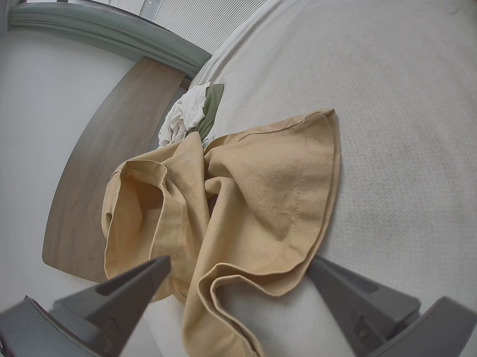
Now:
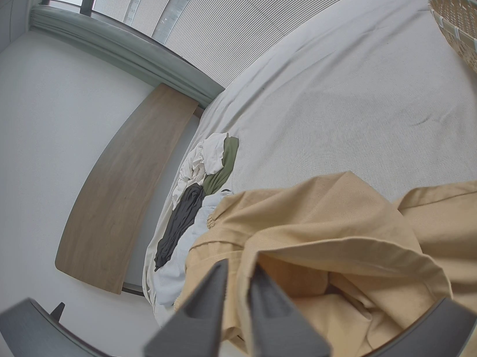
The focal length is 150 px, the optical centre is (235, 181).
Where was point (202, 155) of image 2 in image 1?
[181, 110]
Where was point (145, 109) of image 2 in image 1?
[126, 84]
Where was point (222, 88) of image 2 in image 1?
[210, 55]
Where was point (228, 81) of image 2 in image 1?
[216, 47]
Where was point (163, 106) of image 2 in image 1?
[146, 79]
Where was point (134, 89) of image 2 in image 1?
[115, 66]
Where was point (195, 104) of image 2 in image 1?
[181, 76]
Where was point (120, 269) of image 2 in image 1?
hidden
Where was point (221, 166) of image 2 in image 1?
[202, 115]
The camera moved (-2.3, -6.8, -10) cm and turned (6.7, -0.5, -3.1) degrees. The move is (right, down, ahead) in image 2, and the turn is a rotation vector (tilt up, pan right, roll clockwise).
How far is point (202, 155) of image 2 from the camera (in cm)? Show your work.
Match in image 1: (181, 110)
Lens distortion: too large to triangulate
Depth by eye ≈ 49.3 cm
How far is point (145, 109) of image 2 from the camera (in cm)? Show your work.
Match in image 1: (126, 84)
Lens distortion: too large to triangulate
Depth by eye ≈ 94.1 cm
